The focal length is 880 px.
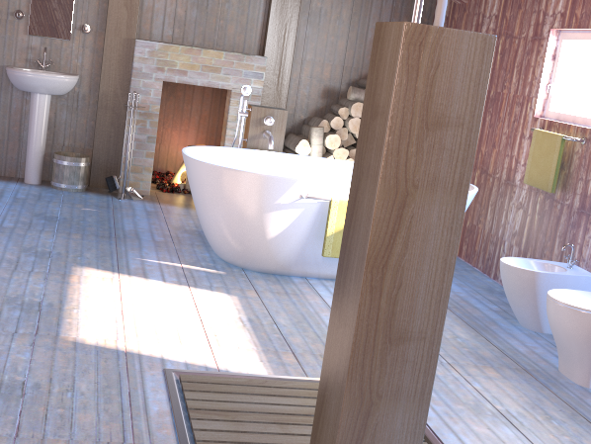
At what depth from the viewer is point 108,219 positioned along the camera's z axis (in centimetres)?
633

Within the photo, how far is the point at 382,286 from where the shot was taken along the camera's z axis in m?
2.41

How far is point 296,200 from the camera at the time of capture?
5.18m

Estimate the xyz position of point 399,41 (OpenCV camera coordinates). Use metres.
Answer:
(0.27, -0.47, 2.29)

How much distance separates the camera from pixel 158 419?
3166 millimetres

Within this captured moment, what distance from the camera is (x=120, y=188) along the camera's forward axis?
7423mm

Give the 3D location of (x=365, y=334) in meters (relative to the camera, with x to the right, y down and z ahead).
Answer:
(0.19, 0.31, 2.43)

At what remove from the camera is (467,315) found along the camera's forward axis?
520 cm

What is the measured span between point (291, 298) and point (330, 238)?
463 mm

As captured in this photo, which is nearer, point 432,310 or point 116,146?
point 432,310

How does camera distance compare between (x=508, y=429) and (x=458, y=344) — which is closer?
(x=508, y=429)

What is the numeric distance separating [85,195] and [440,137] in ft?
17.0

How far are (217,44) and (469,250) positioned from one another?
2.78 m

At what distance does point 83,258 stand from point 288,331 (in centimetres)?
148

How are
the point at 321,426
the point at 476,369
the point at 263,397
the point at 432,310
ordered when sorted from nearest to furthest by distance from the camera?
1. the point at 432,310
2. the point at 321,426
3. the point at 263,397
4. the point at 476,369

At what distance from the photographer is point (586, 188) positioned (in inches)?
206

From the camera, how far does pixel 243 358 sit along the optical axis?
154 inches

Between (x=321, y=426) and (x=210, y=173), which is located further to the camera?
(x=210, y=173)

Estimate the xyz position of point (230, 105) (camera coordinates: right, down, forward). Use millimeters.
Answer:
(-556, -1000, 7479)

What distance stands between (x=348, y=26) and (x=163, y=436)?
17.8 feet

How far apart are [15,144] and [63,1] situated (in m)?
1.28

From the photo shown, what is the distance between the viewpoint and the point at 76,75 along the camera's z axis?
707 cm

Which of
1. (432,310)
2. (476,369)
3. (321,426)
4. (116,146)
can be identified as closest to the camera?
(432,310)
